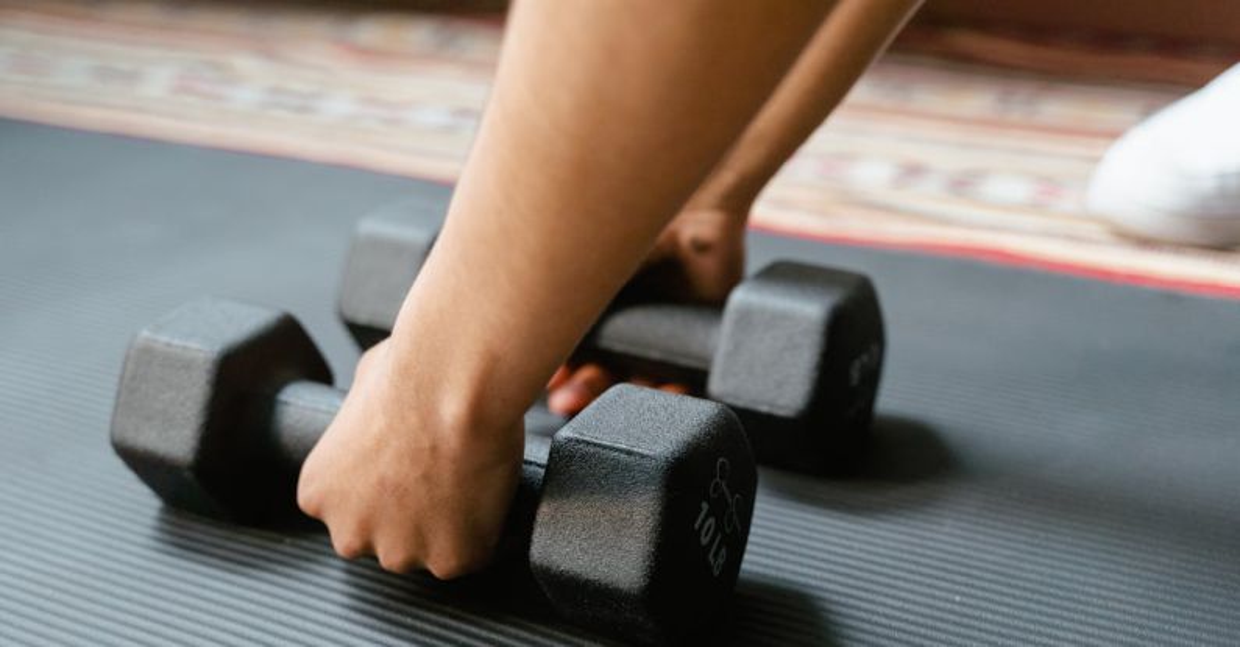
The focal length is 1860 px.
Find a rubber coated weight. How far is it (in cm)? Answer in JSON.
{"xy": [715, 351], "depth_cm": 83.8}
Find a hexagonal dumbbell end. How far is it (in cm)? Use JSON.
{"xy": [214, 407], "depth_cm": 75.4}
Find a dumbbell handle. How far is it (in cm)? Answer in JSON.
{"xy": [325, 403], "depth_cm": 76.3}
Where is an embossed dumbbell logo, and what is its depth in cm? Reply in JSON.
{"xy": [710, 523], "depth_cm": 69.5}
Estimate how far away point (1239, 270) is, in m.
1.039
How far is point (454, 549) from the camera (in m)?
0.704
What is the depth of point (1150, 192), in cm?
108.8
